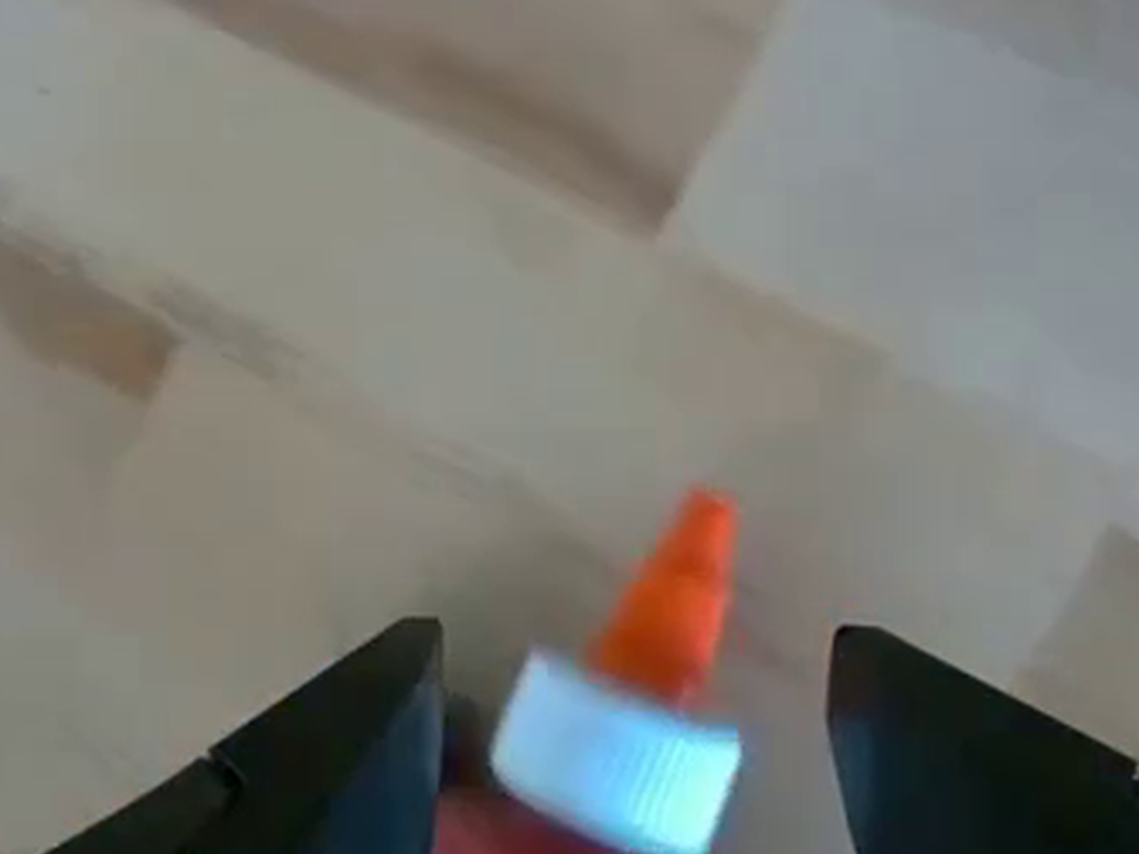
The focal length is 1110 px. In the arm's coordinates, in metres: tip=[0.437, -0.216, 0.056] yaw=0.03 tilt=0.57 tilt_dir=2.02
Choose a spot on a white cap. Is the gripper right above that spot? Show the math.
White cap: pixel (610, 763)
Going straight down, the gripper lands at: (679, 680)
Offset right in the image ≈ -0.006 m
Offset up in the image ≈ -0.009 m
Image right, in the arm's axes = (cos(yaw), sin(yaw)) = (cos(0.03), sin(0.03)) = (1.000, 0.030)
Image up, in the arm's axes = (-sin(yaw), cos(yaw)) = (-0.030, 1.000)
Move = offset right × image right + offset up × image up = -0.006 × (1.000, 0.030) + (-0.009) × (-0.030, 1.000) = (-0.006, -0.009) m
Target = tip + move = (0.437, -0.216) + (-0.006, -0.009) = (0.431, -0.225) m
Distance to move = √((-0.006)² + (-0.009)²) = 0.011 m
Lined up (within 0.02 m)? 0.011 < 0.02, so yes
